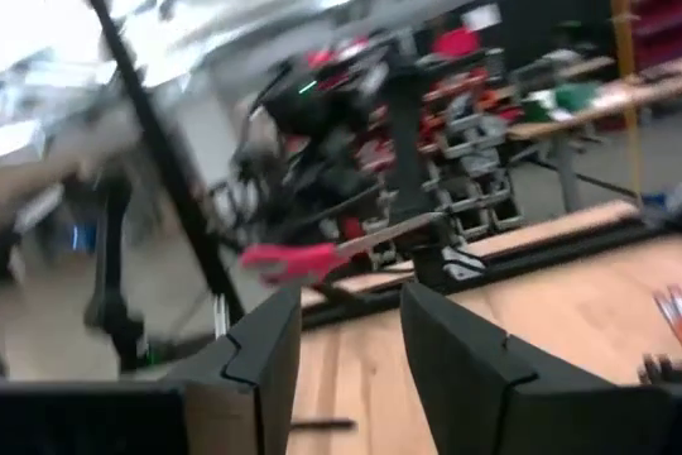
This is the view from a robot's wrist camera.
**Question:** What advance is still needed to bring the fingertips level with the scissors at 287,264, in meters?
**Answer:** About 0.260 meters along the axis.

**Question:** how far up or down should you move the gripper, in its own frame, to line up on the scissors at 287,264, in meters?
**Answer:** Shift 0.113 meters down.

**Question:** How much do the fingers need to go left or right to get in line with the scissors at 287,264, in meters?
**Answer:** It's 0.033 meters left.

